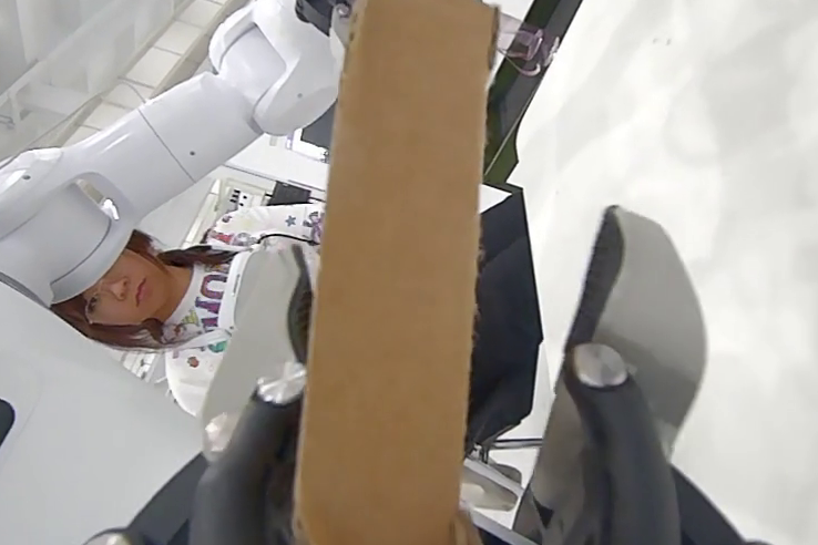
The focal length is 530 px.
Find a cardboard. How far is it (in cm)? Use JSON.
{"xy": [379, 515], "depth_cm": 6.7}
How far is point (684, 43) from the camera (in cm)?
39.5
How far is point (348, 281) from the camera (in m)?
0.073
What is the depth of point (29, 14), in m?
4.379
